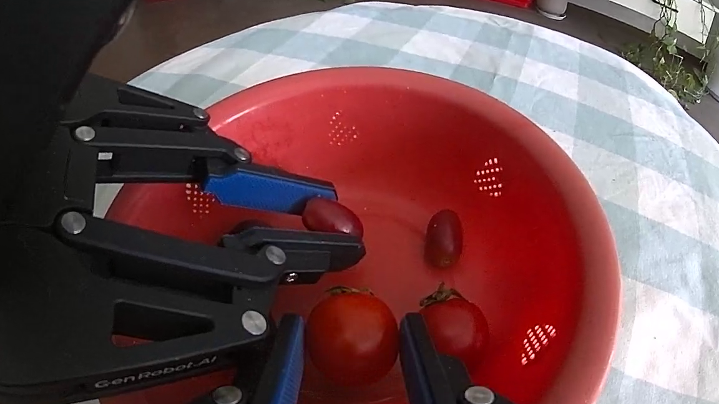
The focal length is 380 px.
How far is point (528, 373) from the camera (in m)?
0.109
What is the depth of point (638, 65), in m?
1.179
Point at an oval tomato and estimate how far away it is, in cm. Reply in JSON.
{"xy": [441, 237], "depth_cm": 17.2}
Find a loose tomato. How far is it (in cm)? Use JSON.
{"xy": [457, 323], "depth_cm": 13.4}
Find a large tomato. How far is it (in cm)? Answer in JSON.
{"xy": [352, 337], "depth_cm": 11.6}
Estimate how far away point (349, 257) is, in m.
0.155
